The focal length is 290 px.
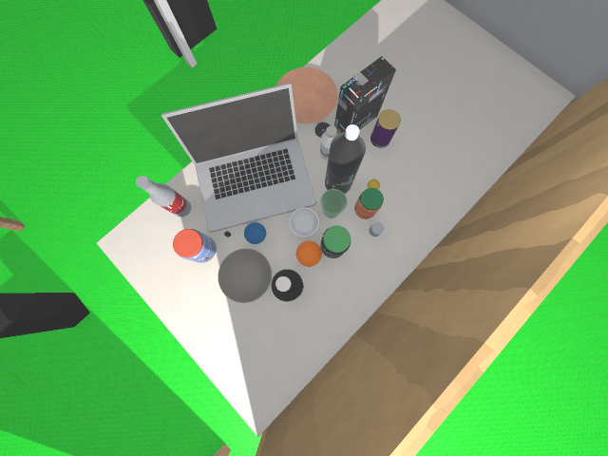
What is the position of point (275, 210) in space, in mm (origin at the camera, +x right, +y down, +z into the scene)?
(-88, -55, 914)

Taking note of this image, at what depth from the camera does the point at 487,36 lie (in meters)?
1.058

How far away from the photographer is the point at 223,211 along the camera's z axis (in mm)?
915

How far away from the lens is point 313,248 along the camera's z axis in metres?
0.831

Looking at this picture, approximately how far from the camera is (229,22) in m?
2.225

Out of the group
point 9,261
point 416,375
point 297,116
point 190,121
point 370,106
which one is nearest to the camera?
point 416,375

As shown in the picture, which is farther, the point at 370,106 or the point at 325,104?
the point at 325,104

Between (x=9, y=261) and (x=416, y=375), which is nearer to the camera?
(x=416, y=375)

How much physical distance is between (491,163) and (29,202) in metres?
2.628

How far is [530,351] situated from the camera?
5.570ft

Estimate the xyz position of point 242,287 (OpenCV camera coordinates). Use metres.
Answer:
(-0.184, 0.178, 0.871)

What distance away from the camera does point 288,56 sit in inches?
84.75

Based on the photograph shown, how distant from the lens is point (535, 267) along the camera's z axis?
15.58 inches

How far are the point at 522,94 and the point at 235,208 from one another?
3.471ft

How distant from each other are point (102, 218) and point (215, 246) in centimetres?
146.9

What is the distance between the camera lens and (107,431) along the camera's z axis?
1.635 m

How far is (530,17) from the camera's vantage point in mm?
939

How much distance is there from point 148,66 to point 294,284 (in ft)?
7.512

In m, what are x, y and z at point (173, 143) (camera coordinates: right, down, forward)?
(-0.905, -0.582, 2.011)

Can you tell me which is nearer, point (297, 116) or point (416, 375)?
point (416, 375)

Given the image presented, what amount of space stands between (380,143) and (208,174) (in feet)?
1.855

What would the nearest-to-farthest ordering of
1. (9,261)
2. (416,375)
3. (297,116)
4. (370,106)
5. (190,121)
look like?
1. (416,375)
2. (190,121)
3. (370,106)
4. (297,116)
5. (9,261)

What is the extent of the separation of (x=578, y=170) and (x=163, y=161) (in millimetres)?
2086
